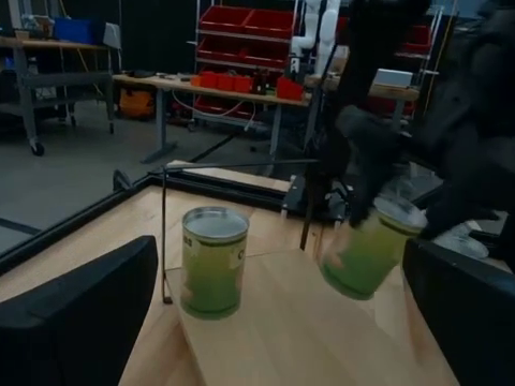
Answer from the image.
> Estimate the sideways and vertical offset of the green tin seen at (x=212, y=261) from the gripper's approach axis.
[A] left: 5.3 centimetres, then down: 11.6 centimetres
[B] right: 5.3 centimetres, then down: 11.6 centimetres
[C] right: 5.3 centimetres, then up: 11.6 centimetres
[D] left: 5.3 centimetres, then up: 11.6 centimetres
[A]
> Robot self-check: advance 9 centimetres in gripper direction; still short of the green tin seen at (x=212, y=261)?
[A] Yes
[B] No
[A]
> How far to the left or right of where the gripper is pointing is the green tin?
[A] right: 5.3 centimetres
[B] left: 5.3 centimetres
[B]
